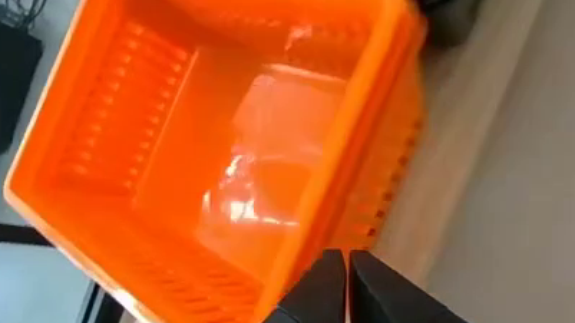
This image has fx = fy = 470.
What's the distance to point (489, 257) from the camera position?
195 mm.
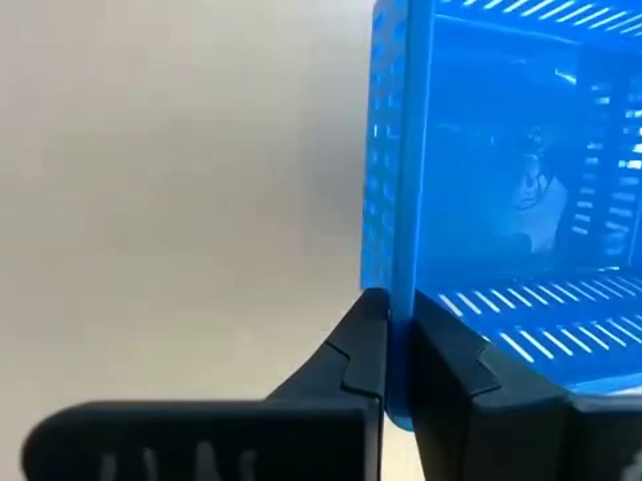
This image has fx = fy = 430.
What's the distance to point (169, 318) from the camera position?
155 mm.
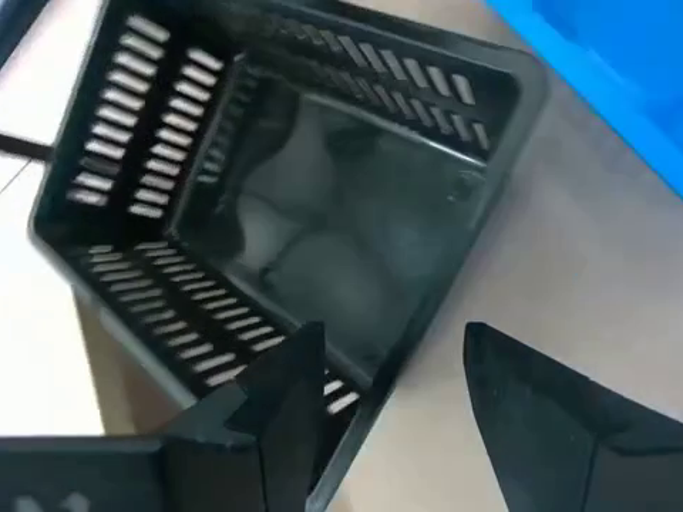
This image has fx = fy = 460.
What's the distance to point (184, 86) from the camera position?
187 mm.
